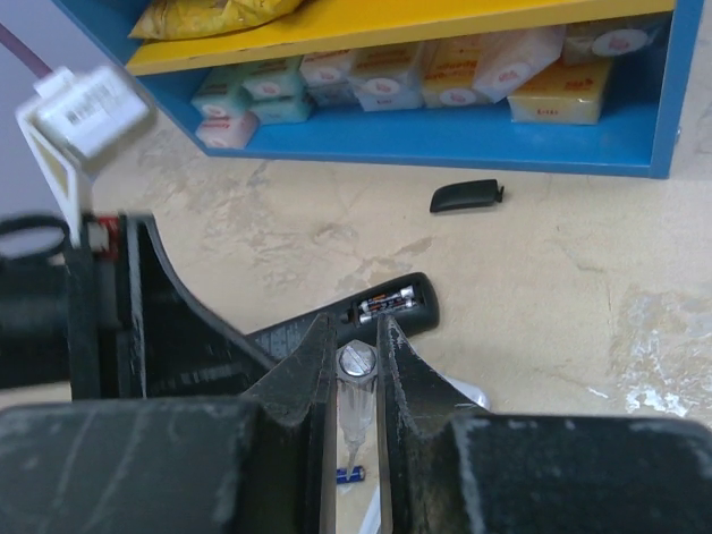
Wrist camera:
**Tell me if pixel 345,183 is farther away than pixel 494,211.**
yes

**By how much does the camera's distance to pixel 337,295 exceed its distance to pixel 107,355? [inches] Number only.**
8.0

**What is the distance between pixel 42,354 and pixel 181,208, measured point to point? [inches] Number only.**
15.9

